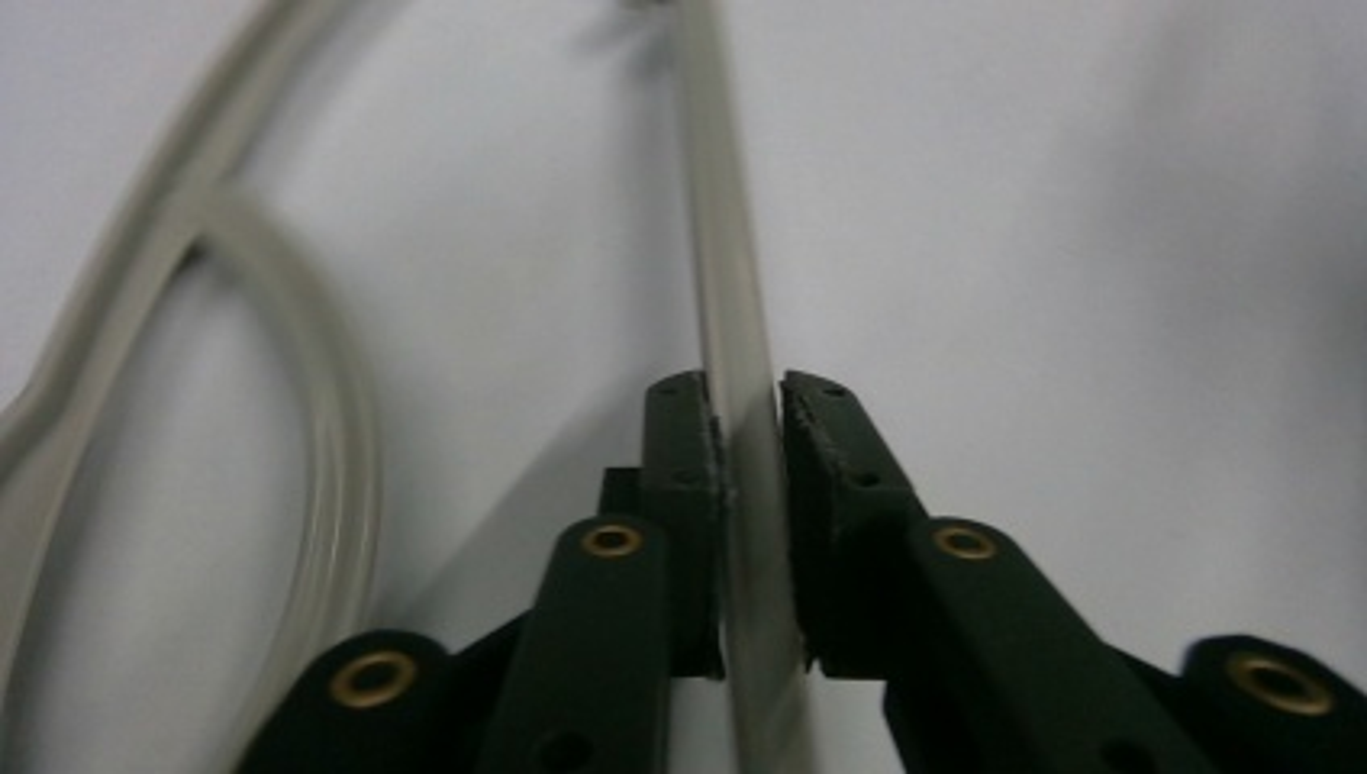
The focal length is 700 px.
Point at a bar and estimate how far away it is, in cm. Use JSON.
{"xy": [733, 324], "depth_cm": 11.6}
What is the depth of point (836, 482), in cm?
7.8
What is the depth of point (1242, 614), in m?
0.132
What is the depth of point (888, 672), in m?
0.075
